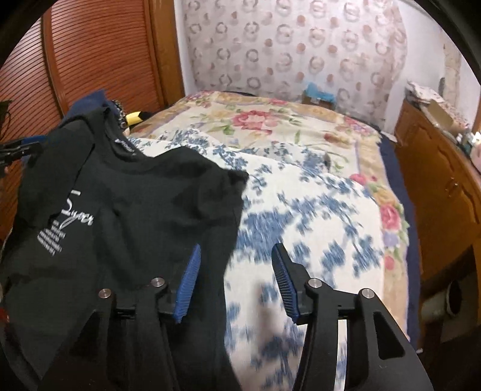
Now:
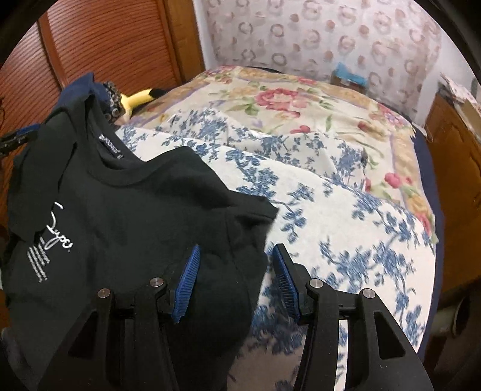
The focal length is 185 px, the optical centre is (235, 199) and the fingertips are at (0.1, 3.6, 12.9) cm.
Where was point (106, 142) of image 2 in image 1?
[122, 143]
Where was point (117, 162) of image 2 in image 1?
[131, 157]
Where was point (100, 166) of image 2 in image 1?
[115, 160]
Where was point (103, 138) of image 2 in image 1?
[119, 141]
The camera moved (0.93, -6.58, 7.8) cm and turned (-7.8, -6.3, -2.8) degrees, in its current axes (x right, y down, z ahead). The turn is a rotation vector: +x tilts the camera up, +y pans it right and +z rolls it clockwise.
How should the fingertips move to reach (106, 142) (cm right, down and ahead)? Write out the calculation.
Same point in image 1: (122, 143)
Lens distortion: too large to triangulate
Depth ~ 19.2 cm
Right of the camera ~ -17.1 cm
Down from the camera ~ -7.6 cm
From the fingertips = (right, down, depth) - fingertips = (-17.1, -7.6, 19.2) - (0.1, 3.6, 12.9) = (-17.2, -11.2, 6.3) cm
Between the fingers? no
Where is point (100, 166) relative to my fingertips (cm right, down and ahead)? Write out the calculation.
Same point in image 1: (115, 160)
Lens distortion: too large to triangulate
Depth ~ 18.1 cm
Right of the camera ~ -16.7 cm
Down from the camera ~ -4.1 cm
From the fingertips = (right, down, depth) - fingertips = (-16.7, -4.1, 18.1) - (0.1, 3.6, 12.9) = (-16.8, -7.7, 5.2) cm
Between the fingers? no
